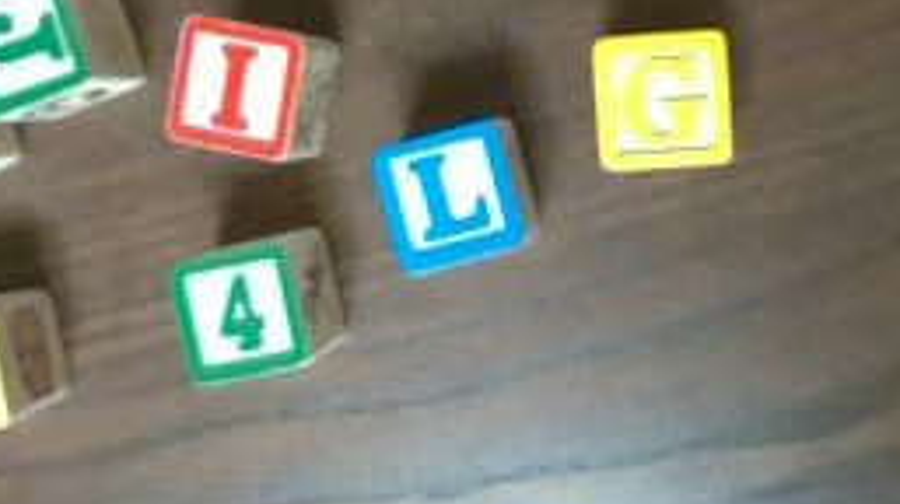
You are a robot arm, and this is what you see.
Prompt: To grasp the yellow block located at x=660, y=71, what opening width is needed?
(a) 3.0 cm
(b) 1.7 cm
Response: a

